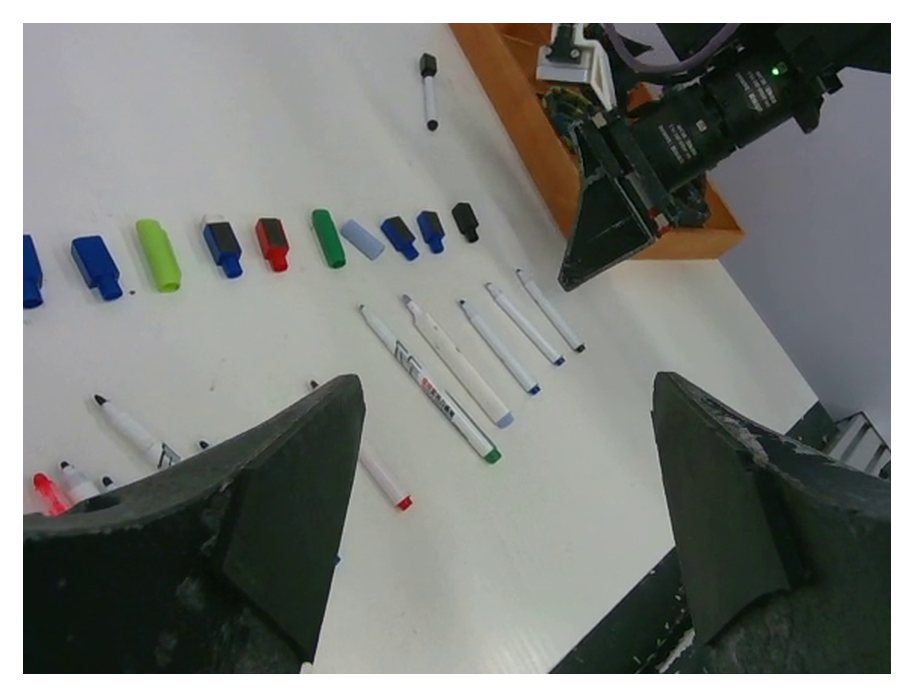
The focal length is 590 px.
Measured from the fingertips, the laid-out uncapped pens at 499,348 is 0.28 m away.
